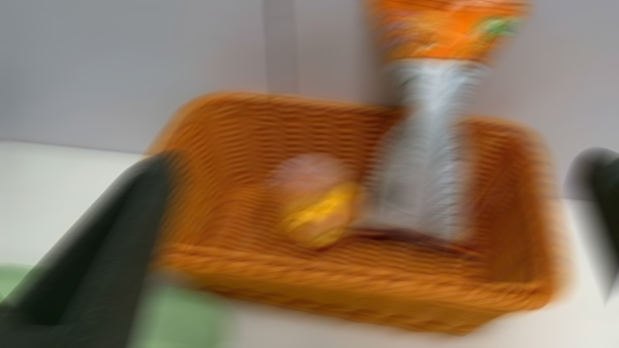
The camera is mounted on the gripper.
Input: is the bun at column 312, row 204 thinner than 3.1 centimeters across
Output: No
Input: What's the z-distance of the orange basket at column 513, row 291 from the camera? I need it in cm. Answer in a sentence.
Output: From the viewpoint of this photo, the orange basket at column 513, row 291 is 30.8 centimeters away.
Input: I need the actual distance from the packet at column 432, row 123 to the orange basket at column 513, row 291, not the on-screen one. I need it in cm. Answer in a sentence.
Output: In the real scene, the packet at column 432, row 123 and the orange basket at column 513, row 291 are separated by 12.7 centimeters, point to point.
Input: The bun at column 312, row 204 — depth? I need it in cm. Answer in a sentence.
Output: Along the camera's viewing axis, the bun at column 312, row 204 is 40.7 centimeters out.
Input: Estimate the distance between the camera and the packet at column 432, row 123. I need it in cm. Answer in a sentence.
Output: In this image, the depth of the packet at column 432, row 123 is roughly 36.7 centimeters.
